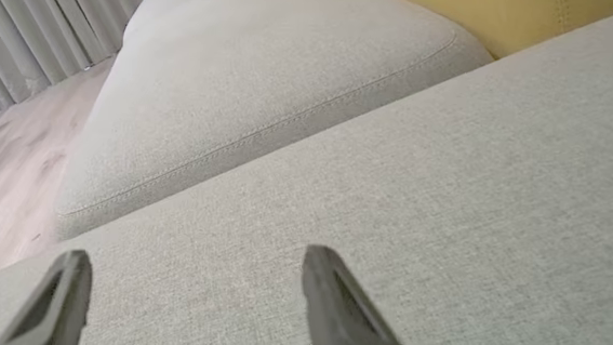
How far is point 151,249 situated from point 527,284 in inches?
8.96

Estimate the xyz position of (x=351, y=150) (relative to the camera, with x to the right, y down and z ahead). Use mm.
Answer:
(30, -15, 392)

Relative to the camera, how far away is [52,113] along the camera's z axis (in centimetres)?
274.9

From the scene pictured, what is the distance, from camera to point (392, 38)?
67.1 cm

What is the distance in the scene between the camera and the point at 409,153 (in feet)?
1.175

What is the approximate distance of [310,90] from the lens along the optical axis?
2.053ft

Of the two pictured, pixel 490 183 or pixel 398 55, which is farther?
pixel 398 55

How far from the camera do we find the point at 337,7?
2.735 feet

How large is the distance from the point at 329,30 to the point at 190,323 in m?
0.549

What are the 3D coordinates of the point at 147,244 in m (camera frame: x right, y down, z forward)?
(-0.112, 0.051, 0.365)

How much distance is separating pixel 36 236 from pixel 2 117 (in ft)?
7.463

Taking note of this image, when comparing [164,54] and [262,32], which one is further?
[164,54]

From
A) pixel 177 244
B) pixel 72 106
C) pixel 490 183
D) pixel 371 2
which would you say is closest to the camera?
pixel 490 183

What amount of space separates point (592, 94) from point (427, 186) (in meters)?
0.119

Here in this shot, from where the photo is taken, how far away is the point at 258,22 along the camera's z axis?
2.926ft

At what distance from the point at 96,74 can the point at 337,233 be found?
324.6 centimetres

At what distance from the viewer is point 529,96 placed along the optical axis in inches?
14.90

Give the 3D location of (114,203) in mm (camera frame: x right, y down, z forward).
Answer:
(-224, 35, 599)

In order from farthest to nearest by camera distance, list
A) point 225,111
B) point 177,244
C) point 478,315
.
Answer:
point 225,111, point 177,244, point 478,315

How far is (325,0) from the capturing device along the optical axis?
2.889 ft

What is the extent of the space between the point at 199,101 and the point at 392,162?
38.2cm

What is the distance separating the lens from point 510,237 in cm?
26.1

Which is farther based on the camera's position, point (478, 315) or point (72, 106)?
point (72, 106)
